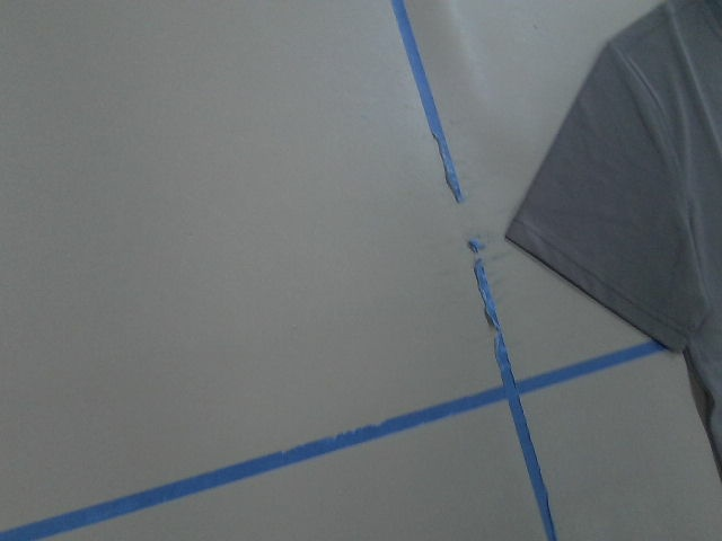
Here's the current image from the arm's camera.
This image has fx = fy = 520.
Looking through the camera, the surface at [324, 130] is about 39.3 centimetres away.
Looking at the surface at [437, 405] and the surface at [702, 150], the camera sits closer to the surface at [437, 405].
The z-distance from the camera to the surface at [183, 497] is 32.3 centimetres.
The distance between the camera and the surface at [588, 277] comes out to 41.6 centimetres.
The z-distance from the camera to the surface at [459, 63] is 43.3 centimetres.
